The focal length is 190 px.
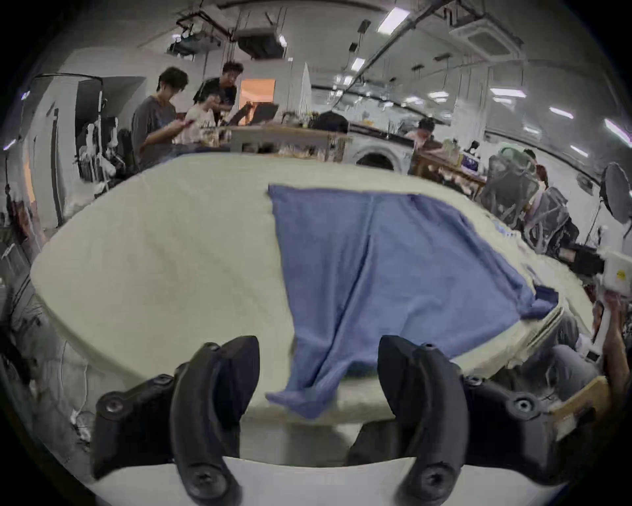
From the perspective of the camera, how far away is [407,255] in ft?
0.945

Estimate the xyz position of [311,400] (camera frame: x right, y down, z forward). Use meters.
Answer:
(-0.004, 0.110, 0.112)

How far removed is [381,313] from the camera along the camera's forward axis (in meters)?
0.188

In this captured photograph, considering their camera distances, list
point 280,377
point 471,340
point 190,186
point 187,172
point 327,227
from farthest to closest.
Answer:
point 187,172, point 190,186, point 327,227, point 471,340, point 280,377

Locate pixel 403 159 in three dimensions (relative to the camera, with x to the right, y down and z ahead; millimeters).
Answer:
(717, -779, 1320)

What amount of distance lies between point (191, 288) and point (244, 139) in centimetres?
136.7

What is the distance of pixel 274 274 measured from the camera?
217 millimetres

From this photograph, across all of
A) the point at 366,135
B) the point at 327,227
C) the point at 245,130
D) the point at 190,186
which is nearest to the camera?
the point at 327,227

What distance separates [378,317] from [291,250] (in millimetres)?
140

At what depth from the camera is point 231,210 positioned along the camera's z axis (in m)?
0.328

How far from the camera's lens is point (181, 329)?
0.138 m

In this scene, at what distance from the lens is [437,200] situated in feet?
1.556

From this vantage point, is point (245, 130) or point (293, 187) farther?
point (245, 130)

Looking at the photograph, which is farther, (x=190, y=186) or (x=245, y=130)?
(x=245, y=130)

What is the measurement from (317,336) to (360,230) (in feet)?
0.702

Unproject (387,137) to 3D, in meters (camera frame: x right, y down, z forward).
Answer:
(0.559, -0.909, 1.217)

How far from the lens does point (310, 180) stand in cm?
56.6

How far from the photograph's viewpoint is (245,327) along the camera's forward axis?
0.515 feet

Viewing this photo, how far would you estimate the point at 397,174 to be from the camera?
1043 mm

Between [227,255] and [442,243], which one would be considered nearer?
[227,255]

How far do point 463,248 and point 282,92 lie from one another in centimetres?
639.0

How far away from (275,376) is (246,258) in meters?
0.149

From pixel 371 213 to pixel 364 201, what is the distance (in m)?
0.057
